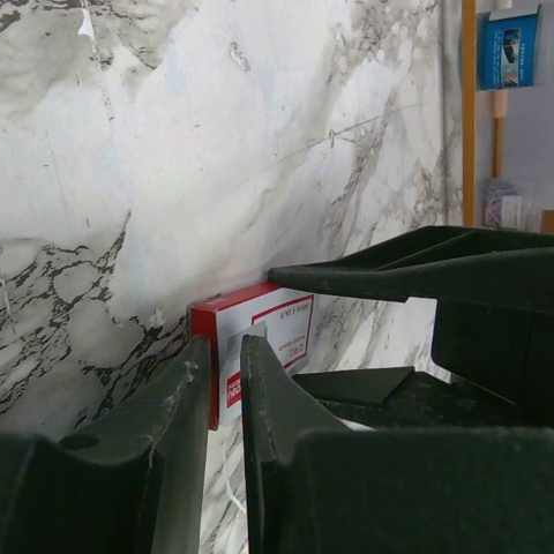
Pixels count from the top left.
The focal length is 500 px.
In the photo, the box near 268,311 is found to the right of the gripper.
